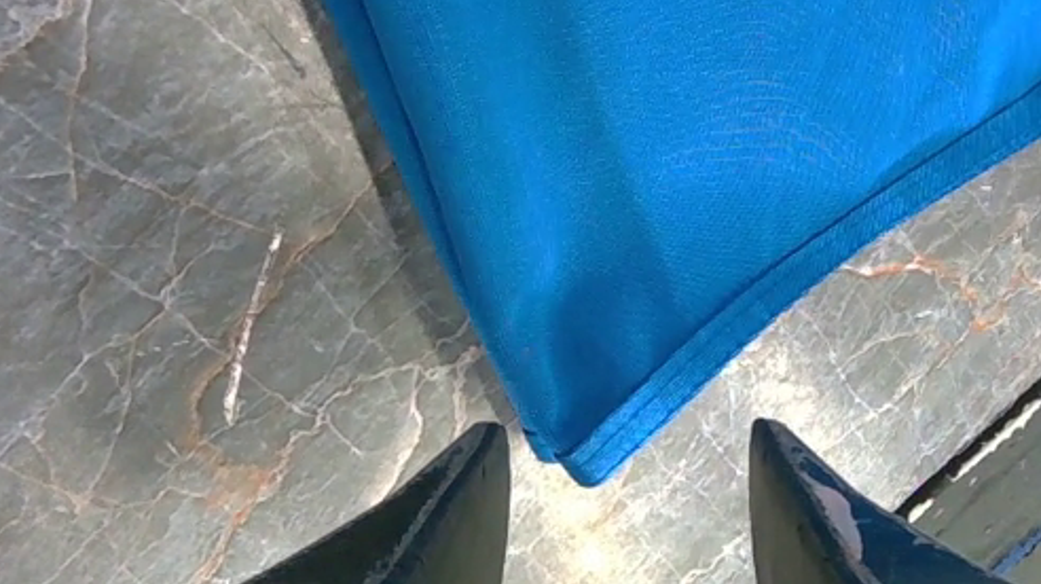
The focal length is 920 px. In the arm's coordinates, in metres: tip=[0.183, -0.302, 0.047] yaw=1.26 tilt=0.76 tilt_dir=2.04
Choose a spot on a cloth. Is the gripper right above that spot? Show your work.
Cloth: pixel (711, 30)
Spot straight below the gripper: (531, 377)
Gap right in the picture ≈ 0.044 m
Gap up in the picture ≈ 0.061 m
Picture right, in the arm's axes = (cos(yaw), sin(yaw)) = (cos(1.26), sin(1.26)) = (0.306, 0.952)
Picture up, in the arm's axes = (-sin(yaw), cos(yaw)) = (-0.952, 0.306)
Move = gap right × picture right + gap up × picture up = 0.044 × (0.306, 0.952) + 0.061 × (-0.952, 0.306) = (-0.045, 0.061) m
New position = tip + move = (0.183, -0.302) + (-0.045, 0.061) = (0.138, -0.241) m
Length of the move = √((-0.045)² + 0.061²) = 0.076 m
Lined up (within 0.02 m)? 0.076 ≥ 0.02, so no
